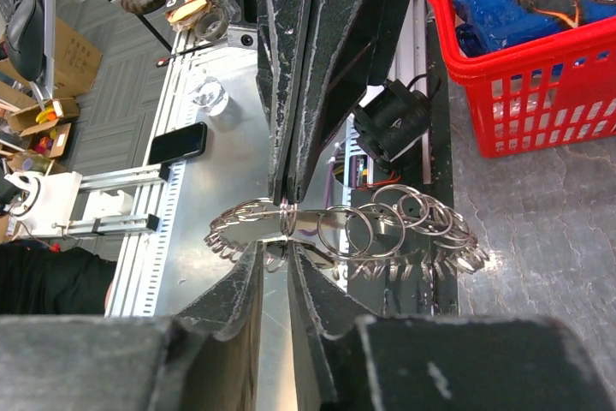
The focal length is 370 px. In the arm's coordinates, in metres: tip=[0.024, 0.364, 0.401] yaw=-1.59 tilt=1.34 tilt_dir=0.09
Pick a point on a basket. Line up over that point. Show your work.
Basket: pixel (554, 89)
Spot straight below the gripper: (406, 335)
Error right in the image ≈ 0.187 m
Error up in the image ≈ 0.197 m
Image right, in the arm's axes = (cos(yaw), sin(yaw)) = (cos(-1.59), sin(-1.59)) = (-0.019, -1.000)
Image up, in the arm's axes = (-sin(yaw), cos(yaw)) = (1.000, -0.019)
Move = error right × image right + error up × image up = 0.187 × (-0.019, -1.000) + 0.197 × (1.000, -0.019) = (0.193, -0.191) m
Target = tip + move = (0.024, 0.364) + (0.193, -0.191) = (0.217, 0.173) m
Length of the move = √(0.193² + (-0.191)²) = 0.272 m
Already lined up (within 0.02 m)? 0.272 ≥ 0.02, so no
